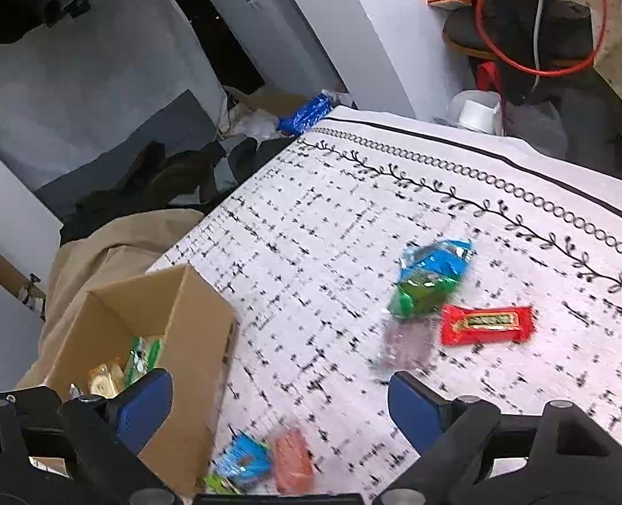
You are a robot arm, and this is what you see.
| line length pixel <94, 464> to pixel <587, 91> (inches) | 33.1 |
| farther one between pixel <261, 355> and pixel <524, 411> | pixel <261, 355> |
| depth order pixel <214, 365> vs pixel <587, 91> - farther | pixel <587, 91> |
| pixel <87, 267> depth estimate (inches) | 33.7 |
| pixel <87, 267>–pixel <524, 411> distance (inches) | 34.9 |
| pixel <396, 436> compared to pixel <94, 464>, nearer | pixel <94, 464> |
